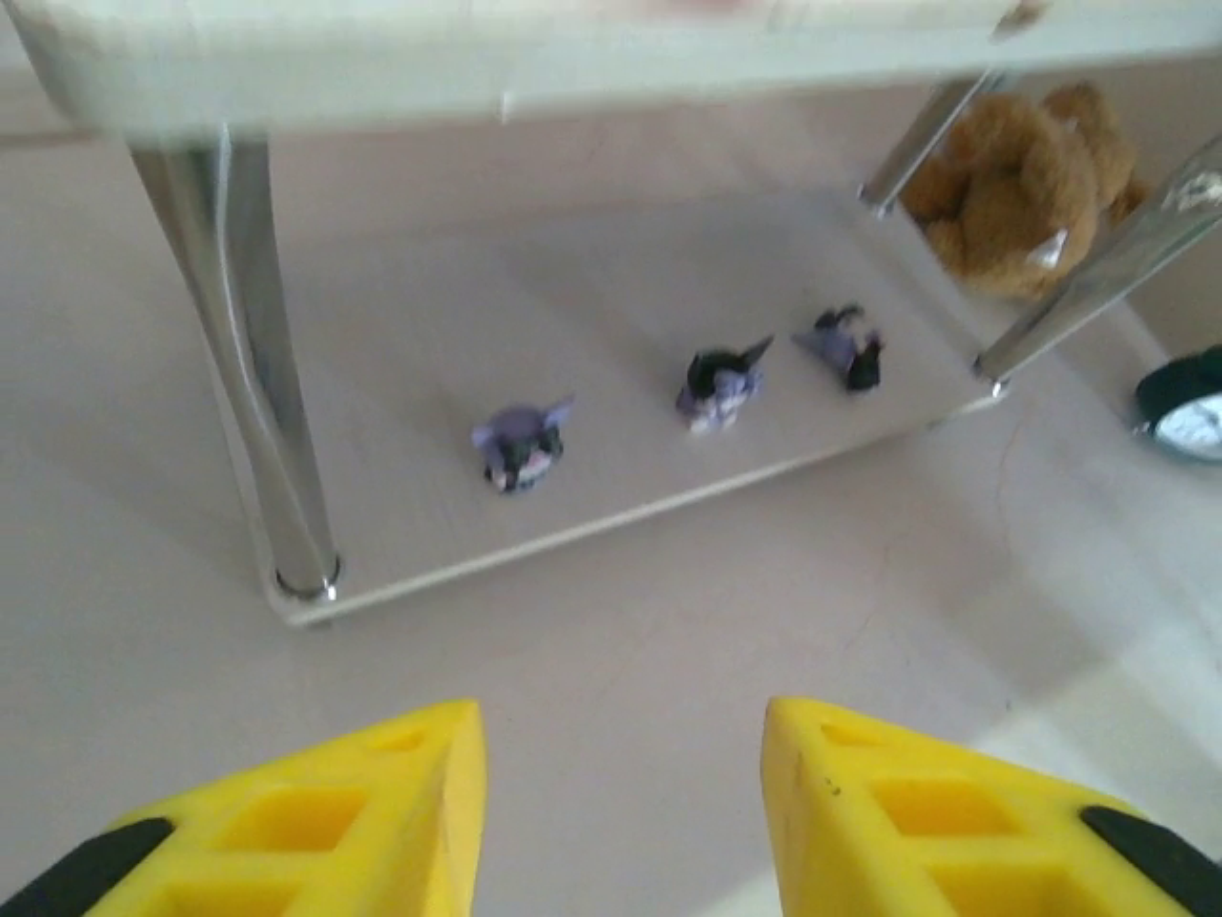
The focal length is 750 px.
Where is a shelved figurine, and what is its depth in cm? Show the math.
Pixel: (722, 377)
Opposite edges: (690, 369), (757, 393)
Span in the image = √((757 − 690)² + (393 − 369)²) = 71 px
Real span ≈ 3.9 cm
Distance = focal length × real span / span in the image = 750 × 3.9 / 71 = 41.2 cm
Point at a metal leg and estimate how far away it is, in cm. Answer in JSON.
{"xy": [210, 190], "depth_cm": 12.9}
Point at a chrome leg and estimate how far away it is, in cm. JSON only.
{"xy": [923, 144], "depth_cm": 52.1}
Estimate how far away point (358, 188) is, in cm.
52.9
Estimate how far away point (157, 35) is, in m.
0.097
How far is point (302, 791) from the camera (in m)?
0.070
